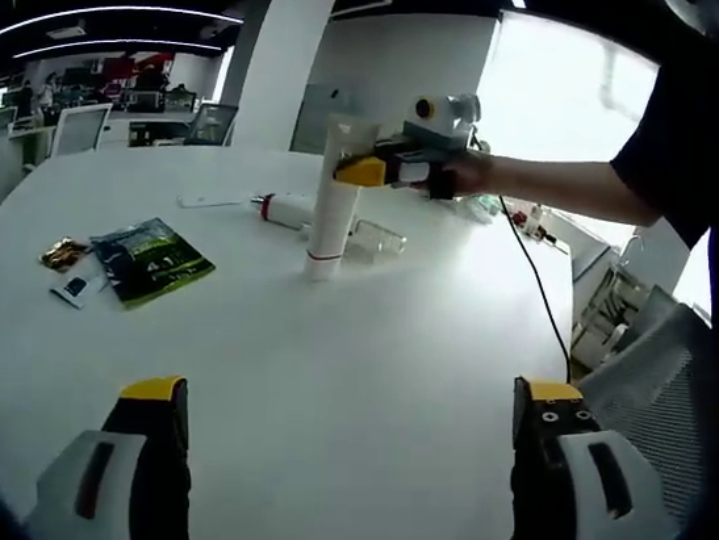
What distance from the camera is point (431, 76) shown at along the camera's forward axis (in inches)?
88.64

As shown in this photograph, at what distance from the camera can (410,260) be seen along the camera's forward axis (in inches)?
17.72

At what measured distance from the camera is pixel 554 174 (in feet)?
0.929

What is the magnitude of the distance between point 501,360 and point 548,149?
2333mm

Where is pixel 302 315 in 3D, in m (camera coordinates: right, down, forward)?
(-0.055, 0.045, 0.264)

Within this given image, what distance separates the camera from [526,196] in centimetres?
31.4

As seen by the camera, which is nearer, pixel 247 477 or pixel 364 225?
pixel 247 477

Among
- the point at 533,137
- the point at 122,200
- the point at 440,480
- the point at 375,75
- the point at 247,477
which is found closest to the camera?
the point at 247,477

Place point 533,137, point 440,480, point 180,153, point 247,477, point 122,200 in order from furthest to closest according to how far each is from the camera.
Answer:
1. point 533,137
2. point 180,153
3. point 122,200
4. point 440,480
5. point 247,477

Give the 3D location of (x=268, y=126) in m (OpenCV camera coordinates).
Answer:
(-0.956, -1.506, 2.543)

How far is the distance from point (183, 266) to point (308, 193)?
394 mm

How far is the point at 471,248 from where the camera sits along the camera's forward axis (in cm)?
61.5

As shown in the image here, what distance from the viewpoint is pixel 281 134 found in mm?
2704

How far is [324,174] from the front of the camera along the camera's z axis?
0.872 ft

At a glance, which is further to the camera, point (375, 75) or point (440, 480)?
point (375, 75)

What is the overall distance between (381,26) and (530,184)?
3587 mm

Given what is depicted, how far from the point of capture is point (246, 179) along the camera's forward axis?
0.588m

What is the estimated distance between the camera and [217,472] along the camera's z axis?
116 millimetres

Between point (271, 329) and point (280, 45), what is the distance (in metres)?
3.000

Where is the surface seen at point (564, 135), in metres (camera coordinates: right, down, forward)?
(1.721, -1.080, 1.636)

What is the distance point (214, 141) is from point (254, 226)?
1773 millimetres

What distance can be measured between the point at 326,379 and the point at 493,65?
9.427ft

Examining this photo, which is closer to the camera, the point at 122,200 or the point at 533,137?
the point at 122,200
